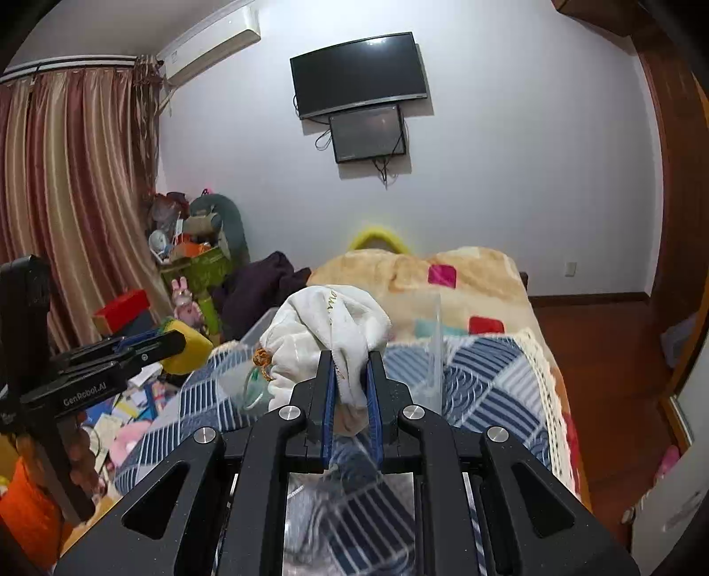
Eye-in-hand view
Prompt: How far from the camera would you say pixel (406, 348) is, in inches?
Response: About 14.3 in.

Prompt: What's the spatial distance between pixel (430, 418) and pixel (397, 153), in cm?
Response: About 145.0 cm.

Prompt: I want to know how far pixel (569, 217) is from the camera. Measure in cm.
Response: About 118.1 cm.

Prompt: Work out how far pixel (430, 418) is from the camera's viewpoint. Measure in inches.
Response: About 3.0 in.

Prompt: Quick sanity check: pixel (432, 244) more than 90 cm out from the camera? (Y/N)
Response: Y.

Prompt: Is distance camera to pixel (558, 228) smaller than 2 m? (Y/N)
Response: Y.

